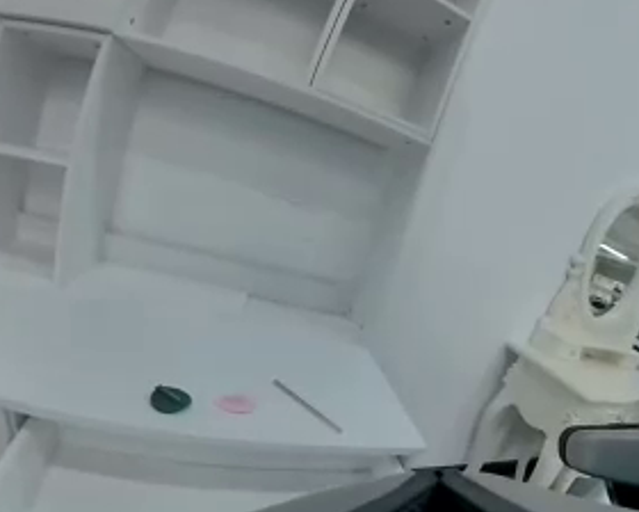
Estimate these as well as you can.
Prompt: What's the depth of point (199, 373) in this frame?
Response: ~56.0 cm.

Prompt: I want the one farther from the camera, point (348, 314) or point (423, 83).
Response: Point (348, 314).

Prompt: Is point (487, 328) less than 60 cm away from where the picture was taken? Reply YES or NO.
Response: NO.

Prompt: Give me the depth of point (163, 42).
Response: ~63.7 cm.

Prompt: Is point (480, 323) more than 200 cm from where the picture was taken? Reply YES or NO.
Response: NO.

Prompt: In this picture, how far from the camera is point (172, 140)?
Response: ~90.8 cm.

